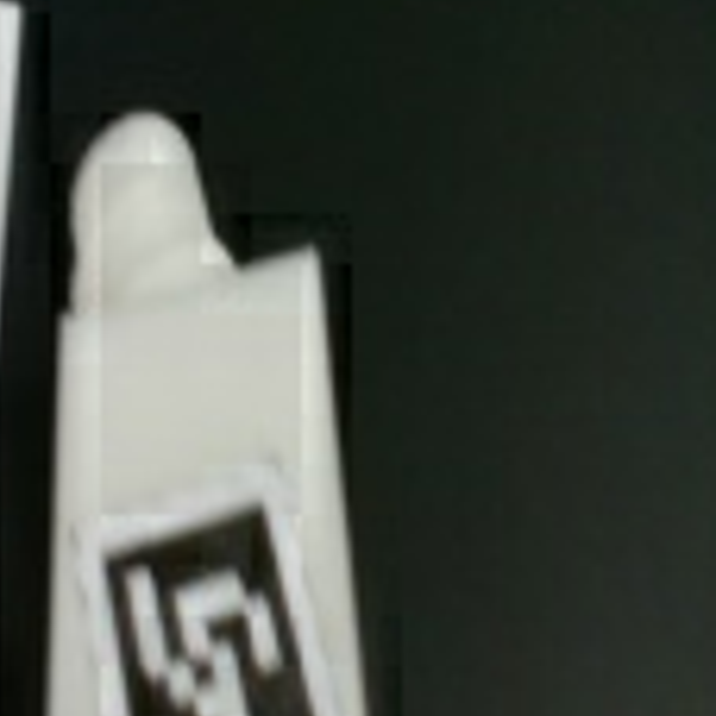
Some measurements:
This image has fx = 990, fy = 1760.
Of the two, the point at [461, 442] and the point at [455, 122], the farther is the point at [455, 122].
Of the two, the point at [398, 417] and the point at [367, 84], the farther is the point at [367, 84].
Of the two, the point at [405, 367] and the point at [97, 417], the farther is the point at [405, 367].
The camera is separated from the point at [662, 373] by 19.6 cm.
